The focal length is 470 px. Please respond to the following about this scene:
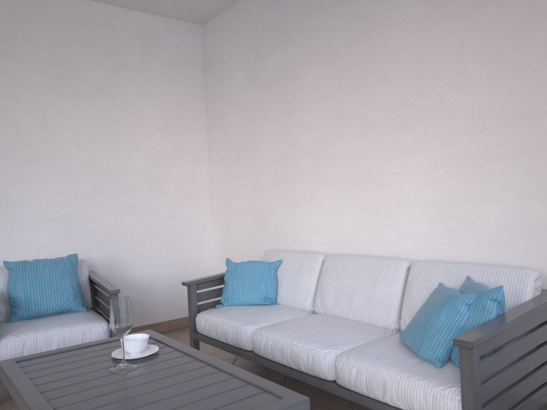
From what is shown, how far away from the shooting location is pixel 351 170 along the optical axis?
10.4 ft

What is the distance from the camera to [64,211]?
150 inches

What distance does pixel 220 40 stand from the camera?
4.39 metres

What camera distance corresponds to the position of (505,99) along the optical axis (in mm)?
2342

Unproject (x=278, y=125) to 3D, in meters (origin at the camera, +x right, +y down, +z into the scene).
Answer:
(0.04, -0.63, 3.76)

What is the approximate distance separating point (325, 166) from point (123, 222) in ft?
6.12

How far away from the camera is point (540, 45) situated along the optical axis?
2205mm

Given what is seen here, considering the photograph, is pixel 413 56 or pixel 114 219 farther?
pixel 114 219

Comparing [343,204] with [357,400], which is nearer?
[357,400]

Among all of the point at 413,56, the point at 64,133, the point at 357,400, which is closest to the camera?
the point at 357,400

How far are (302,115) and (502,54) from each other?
150 cm

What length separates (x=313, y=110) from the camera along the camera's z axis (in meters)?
3.43

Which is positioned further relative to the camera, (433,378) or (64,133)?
(64,133)

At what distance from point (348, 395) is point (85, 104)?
3109 mm

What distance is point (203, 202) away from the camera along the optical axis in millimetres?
4579

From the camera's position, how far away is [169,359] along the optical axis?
2.01m

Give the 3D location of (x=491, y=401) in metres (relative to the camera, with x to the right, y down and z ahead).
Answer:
(0.80, 0.72, 1.74)

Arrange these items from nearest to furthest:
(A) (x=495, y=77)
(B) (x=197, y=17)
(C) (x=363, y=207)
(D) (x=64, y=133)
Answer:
1. (A) (x=495, y=77)
2. (C) (x=363, y=207)
3. (D) (x=64, y=133)
4. (B) (x=197, y=17)

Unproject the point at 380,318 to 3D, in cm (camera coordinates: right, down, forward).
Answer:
(59, 63, 261)

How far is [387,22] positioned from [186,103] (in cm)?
222

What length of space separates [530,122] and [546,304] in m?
0.85

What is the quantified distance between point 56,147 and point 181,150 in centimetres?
110

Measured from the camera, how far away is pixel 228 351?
2.93 meters
